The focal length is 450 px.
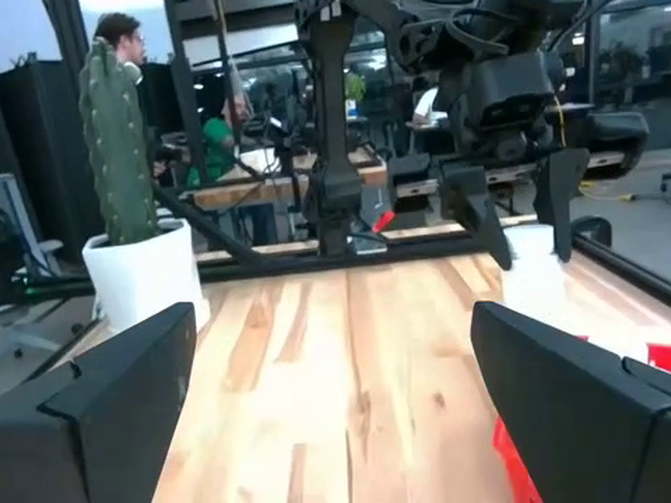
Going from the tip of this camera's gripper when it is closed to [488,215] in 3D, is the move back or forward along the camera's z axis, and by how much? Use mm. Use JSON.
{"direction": "forward", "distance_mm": 226}

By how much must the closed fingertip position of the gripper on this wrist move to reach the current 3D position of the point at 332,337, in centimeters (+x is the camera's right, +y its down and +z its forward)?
(-0.8, 8.4, 43.1)

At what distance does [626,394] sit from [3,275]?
3.115ft

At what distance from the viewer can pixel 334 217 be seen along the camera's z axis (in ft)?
2.467

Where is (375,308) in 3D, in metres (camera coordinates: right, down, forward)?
(0.051, 0.074, 0.605)

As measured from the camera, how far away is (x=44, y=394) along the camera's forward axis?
6.1 cm

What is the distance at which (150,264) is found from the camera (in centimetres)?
52.4

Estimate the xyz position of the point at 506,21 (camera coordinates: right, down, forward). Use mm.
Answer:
(125, -169, 341)

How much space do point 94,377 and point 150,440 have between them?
2.0 centimetres

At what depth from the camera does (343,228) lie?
76.1cm

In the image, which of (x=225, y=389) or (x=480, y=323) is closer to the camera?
(x=480, y=323)

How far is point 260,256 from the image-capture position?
779mm

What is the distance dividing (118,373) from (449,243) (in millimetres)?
747

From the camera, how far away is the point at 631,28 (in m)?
4.214

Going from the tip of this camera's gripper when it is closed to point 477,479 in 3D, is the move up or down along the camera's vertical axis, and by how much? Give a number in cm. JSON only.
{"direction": "down", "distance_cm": 14.1}

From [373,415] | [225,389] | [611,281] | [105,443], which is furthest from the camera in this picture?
[611,281]

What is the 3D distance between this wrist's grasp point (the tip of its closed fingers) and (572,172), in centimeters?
29.0

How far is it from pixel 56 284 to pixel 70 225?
2687 millimetres

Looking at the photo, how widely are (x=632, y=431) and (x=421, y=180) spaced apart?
0.305 m

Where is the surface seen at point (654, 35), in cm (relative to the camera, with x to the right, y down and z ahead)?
(277.9, -188.7, 413.6)

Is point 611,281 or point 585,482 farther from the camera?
point 611,281

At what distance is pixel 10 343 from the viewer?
2.429m

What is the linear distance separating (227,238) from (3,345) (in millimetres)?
2401

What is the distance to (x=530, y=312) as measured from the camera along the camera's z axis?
328 mm

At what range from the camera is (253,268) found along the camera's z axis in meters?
0.774

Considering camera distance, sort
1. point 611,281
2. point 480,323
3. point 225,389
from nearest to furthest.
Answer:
point 480,323
point 225,389
point 611,281
